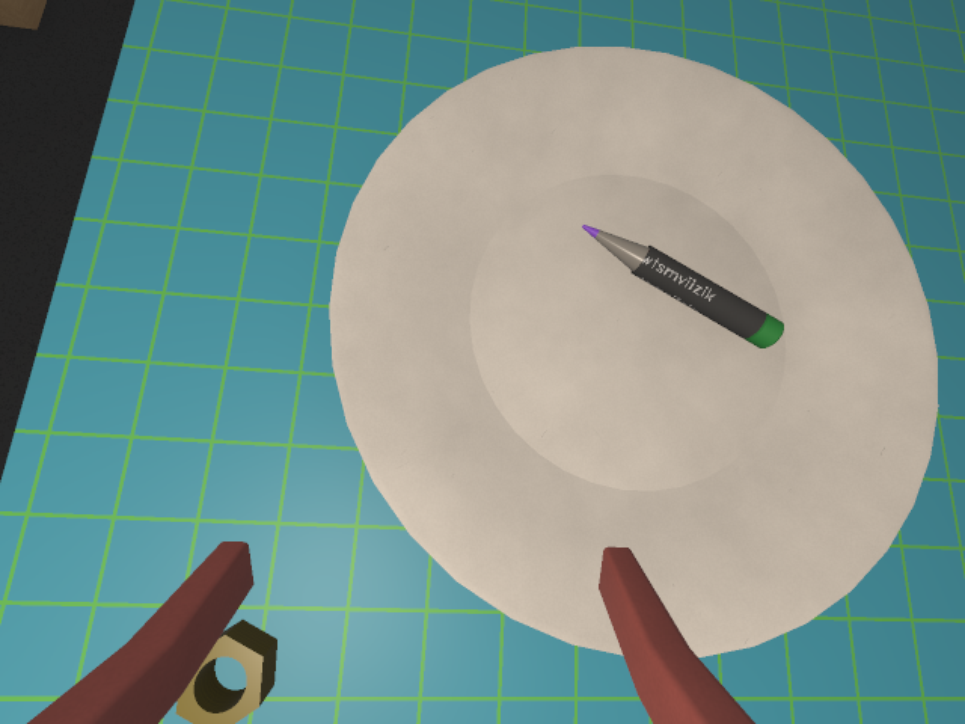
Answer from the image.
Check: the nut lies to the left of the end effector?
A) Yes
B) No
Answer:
A) Yes
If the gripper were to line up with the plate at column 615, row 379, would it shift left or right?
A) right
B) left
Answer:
A) right
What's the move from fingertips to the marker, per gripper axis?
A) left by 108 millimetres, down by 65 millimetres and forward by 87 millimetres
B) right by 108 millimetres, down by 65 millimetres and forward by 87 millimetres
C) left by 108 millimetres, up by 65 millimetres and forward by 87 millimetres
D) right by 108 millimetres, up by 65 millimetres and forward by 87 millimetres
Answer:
D) right by 108 millimetres, up by 65 millimetres and forward by 87 millimetres
